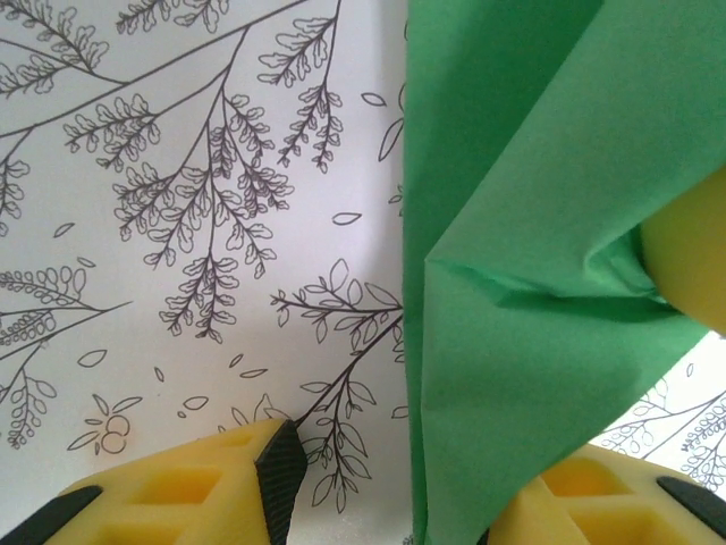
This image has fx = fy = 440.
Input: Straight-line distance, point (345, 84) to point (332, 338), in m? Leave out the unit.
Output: 0.051
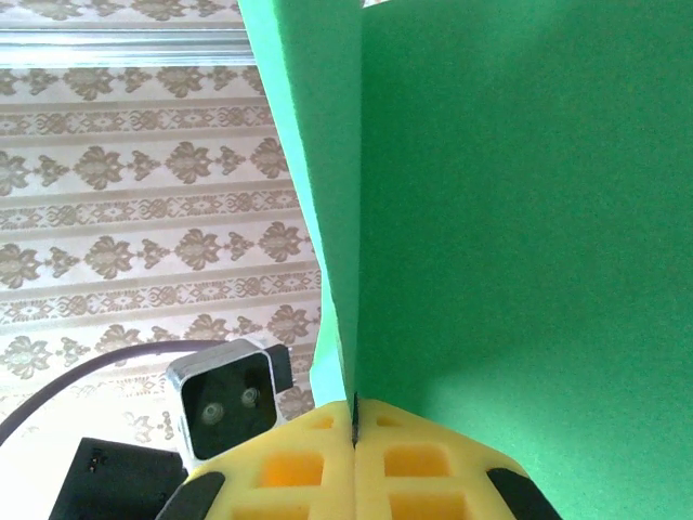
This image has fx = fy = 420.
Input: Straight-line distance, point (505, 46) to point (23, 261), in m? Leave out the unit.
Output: 0.748
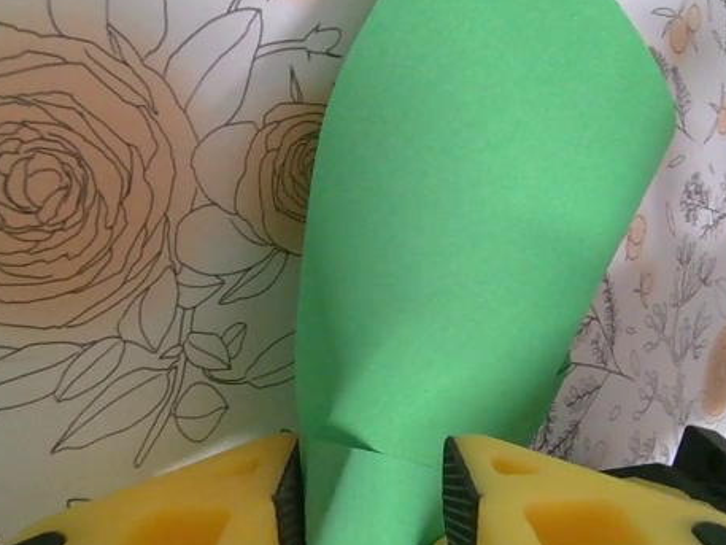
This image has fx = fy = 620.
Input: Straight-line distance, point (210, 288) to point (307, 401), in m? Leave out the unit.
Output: 0.029
